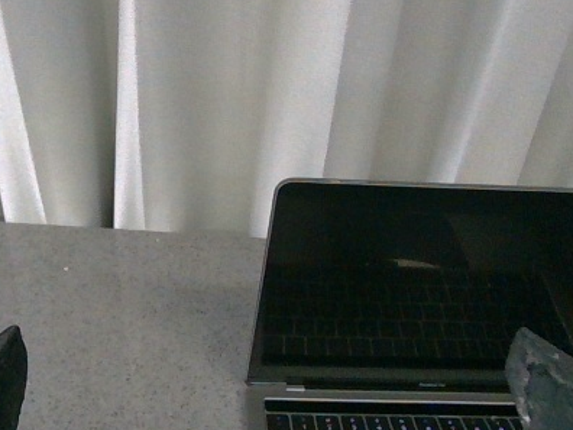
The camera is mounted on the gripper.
Please estimate how far the laptop at 426,364 lies ahead of the gripper tips along its pointing axis.
To be level with the laptop at 426,364, the gripper must still advance 24.3 cm.
Which way should you move, and how far in each direction, so you point directly at the laptop at 426,364?
You point straight at the laptop at 426,364 after moving 15.4 cm right and 23.3 cm down.
